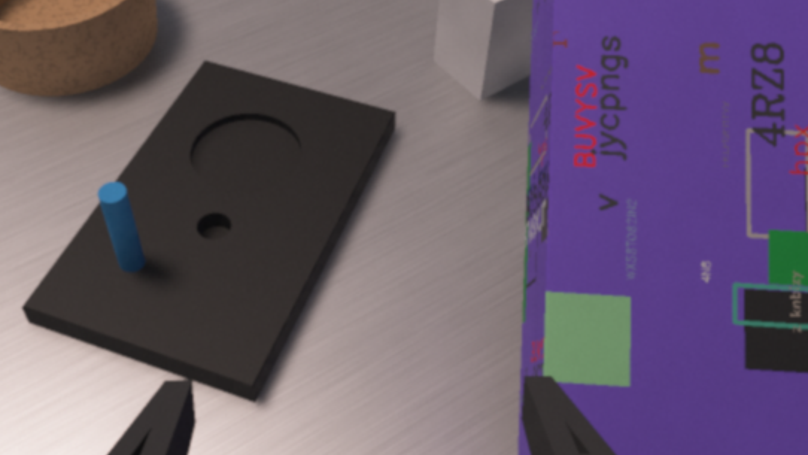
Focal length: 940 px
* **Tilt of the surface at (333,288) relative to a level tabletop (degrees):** 0
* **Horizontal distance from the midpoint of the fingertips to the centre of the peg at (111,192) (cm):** 11.6
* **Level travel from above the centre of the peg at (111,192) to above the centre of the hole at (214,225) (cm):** 2.6
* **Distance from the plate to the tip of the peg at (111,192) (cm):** 3.0
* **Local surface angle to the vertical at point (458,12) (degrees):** 0
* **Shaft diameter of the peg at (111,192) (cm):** 0.7
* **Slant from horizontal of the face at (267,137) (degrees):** 0
